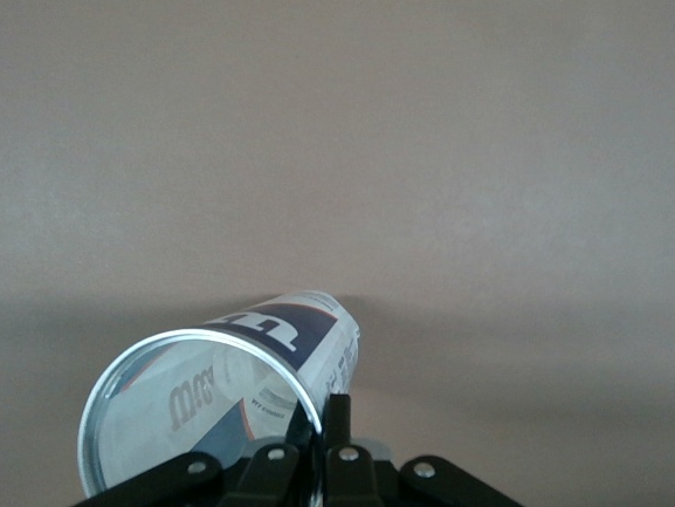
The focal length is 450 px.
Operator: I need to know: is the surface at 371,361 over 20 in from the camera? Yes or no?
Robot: no
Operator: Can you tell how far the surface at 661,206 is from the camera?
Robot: about 39.9 cm
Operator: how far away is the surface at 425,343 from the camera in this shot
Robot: about 38.1 cm
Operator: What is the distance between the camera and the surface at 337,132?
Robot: about 38.0 cm
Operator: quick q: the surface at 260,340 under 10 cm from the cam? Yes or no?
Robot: no
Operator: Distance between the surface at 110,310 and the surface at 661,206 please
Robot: about 48.3 cm
